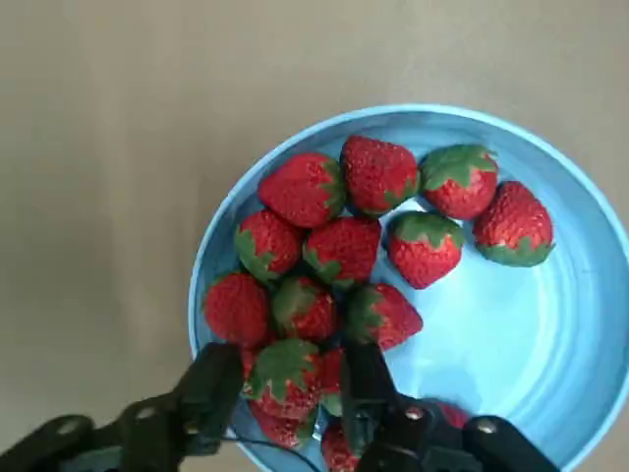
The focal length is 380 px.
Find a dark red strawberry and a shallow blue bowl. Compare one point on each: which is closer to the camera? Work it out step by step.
Dark red strawberry: at (514, 230), depth: about 15.0 cm
Shallow blue bowl: at (521, 344), depth: about 18.4 cm
Compare the depths: 15.0 < 18.4
Closer to the camera: dark red strawberry
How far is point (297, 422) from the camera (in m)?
0.174
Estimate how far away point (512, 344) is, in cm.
18.5
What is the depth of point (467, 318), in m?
0.184
